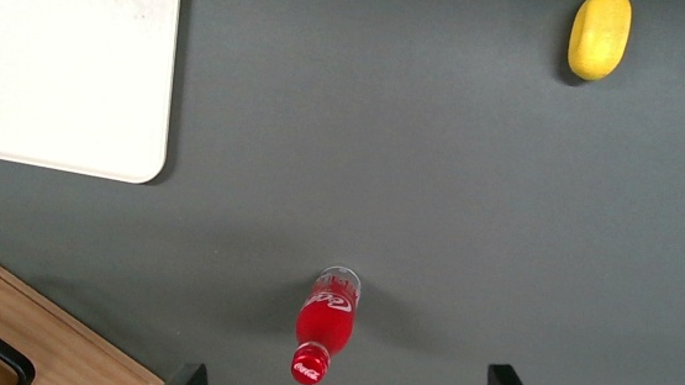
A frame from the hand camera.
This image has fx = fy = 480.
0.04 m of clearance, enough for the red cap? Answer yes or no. yes
